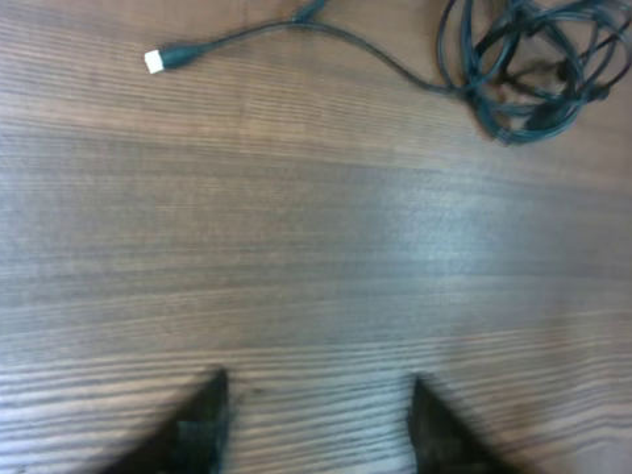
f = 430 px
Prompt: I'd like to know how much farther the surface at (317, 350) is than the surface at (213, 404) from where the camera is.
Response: 0.202 meters

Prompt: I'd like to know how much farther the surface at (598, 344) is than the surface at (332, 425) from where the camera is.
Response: 0.113 meters

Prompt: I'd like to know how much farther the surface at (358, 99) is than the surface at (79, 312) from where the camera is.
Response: 0.048 meters

